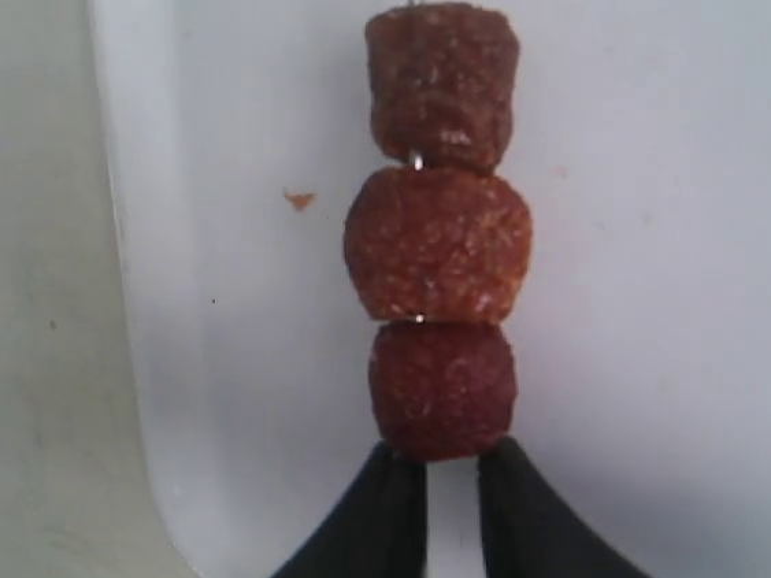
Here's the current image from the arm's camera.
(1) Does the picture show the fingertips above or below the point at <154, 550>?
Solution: above
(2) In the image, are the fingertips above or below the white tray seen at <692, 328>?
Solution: below
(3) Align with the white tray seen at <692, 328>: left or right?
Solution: right
